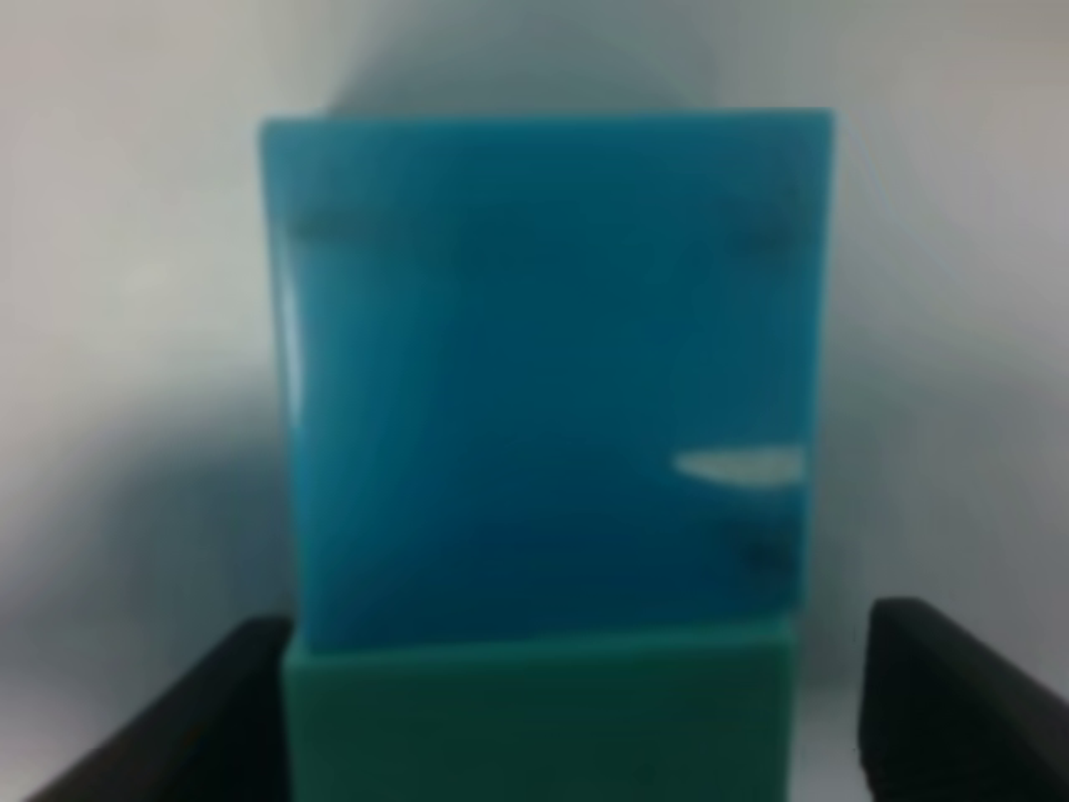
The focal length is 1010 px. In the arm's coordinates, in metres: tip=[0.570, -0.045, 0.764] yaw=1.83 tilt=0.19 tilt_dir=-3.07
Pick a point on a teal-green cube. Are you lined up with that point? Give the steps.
Teal-green cube: pixel (535, 719)
Going straight down, the gripper lands at: (559, 655)
Offset right in the picture ≈ -0.004 m
Offset up in the picture ≈ 0.010 m, after correcting for the viewing angle (in raw pixels, the point is below the landing spot)
Picture right, in the arm's axes = (cos(yaw), sin(yaw)) = (cos(1.83), sin(1.83)) = (-0.256, 0.967)
Picture up, in the arm's axes = (-sin(yaw), cos(yaw)) = (-0.967, -0.256)
Move = offset right · picture right + offset up · picture up = -0.004 · (-0.256, 0.967) + 0.010 · (-0.967, -0.256) = (-0.009, -0.006) m
Goal = tip + move = (0.570, -0.045) + (-0.009, -0.006) = (0.561, -0.051) m
Distance to move = √((-0.009)² + (-0.006)²) = 0.011 m
Lined up (within 0.02 m)? 0.011 < 0.02, so yes
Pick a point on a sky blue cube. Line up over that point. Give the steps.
Sky blue cube: pixel (543, 376)
Going straight down, the gripper lands at: (559, 655)
Offset right in the picture ≈ -0.004 m
Offset up in the picture ≈ 0.039 m
Picture right, in the arm's axes = (cos(yaw), sin(yaw)) = (cos(1.83), sin(1.83)) = (-0.256, 0.967)
Picture up, in the arm's axes = (-sin(yaw), cos(yaw)) = (-0.967, -0.256)
Move = offset right · picture right + offset up · picture up = -0.004 · (-0.256, 0.967) + 0.039 · (-0.967, -0.256) = (-0.037, -0.014) m
Goal = tip + move = (0.570, -0.045) + (-0.037, -0.014) = (0.533, -0.059) m
Distance to move = √((-0.037)² + (-0.014)²) = 0.040 m
Lined up to begin with (within 0.02 m)? 0.040 ≥ 0.02, so no
